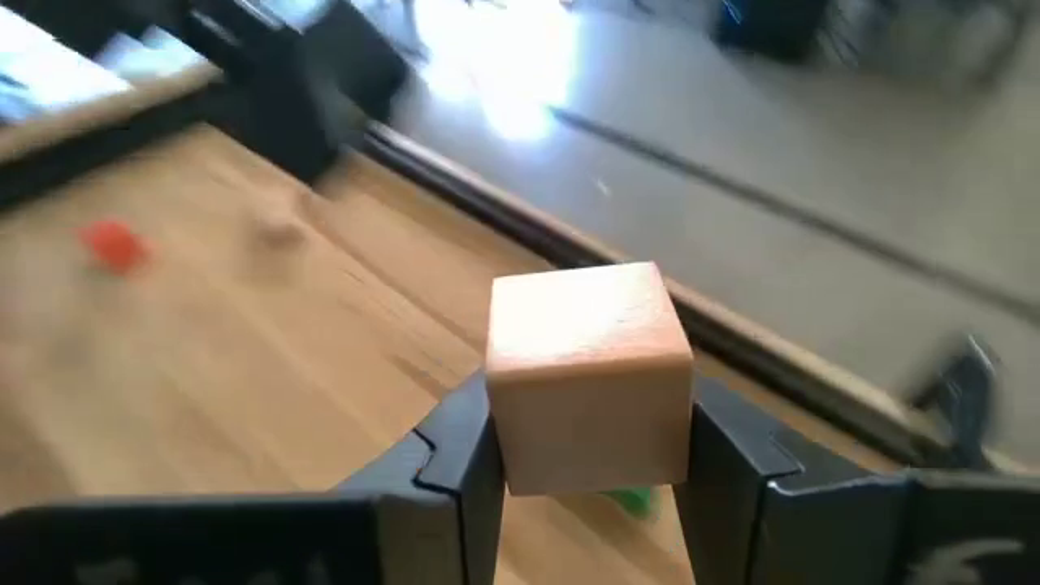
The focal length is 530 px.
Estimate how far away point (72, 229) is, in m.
0.474
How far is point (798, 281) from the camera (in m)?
1.604
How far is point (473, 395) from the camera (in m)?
0.088
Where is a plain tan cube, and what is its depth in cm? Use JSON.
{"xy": [590, 356], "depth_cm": 8.0}
